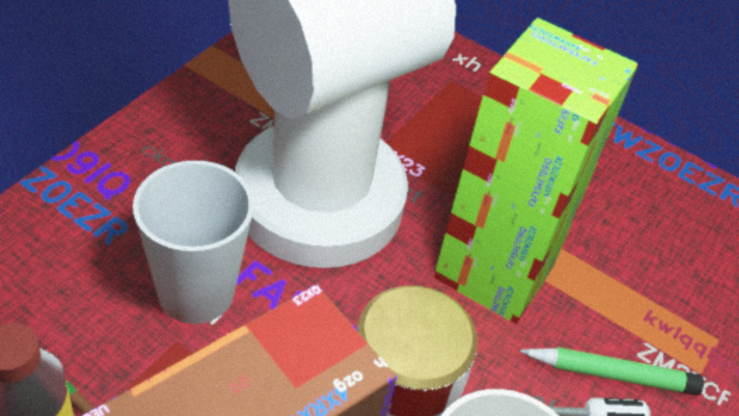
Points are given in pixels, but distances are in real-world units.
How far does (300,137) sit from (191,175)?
3.20 inches

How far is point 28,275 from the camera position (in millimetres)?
714

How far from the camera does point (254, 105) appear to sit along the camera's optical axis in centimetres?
85.9

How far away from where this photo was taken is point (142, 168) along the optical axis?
795 millimetres

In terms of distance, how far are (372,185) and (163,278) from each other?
189 mm

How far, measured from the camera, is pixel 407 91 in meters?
0.90

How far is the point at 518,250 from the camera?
683 millimetres

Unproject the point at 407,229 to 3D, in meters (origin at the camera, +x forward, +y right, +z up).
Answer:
(0.786, 0.031, -0.017)

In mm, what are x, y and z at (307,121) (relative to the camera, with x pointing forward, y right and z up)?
(672, -43, 61)

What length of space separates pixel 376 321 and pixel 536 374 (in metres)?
0.17

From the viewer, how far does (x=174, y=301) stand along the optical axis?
0.68 m

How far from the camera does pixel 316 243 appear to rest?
2.376ft

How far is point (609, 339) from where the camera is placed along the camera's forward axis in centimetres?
73.7

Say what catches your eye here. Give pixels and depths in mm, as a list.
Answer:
- marker [620,370]: 703 mm
- bottle [20,390]: 534 mm
- cup [194,219]: 704 mm
- screwdriver [610,413]: 671 mm
